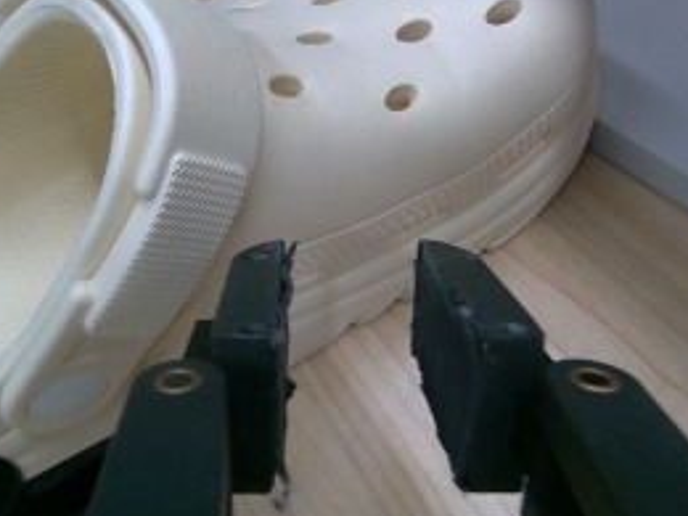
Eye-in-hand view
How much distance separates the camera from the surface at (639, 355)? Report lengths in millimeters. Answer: 160 millimeters.
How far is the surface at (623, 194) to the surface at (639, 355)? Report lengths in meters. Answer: 0.054 meters.
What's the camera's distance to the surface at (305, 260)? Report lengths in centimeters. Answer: 13.3 centimeters.
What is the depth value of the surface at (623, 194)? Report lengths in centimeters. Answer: 18.6 centimeters.
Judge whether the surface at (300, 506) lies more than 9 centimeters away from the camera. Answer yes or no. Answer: Yes.
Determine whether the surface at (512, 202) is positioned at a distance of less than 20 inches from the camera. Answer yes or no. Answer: Yes.
